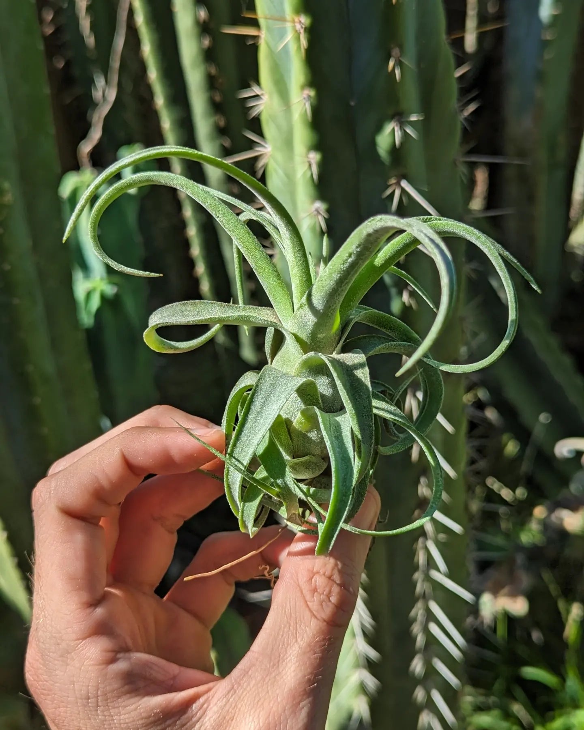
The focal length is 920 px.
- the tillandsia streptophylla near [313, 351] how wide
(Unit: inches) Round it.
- Best guess: 4 inches.
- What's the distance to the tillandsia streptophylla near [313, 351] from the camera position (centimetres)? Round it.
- 24 centimetres or so.
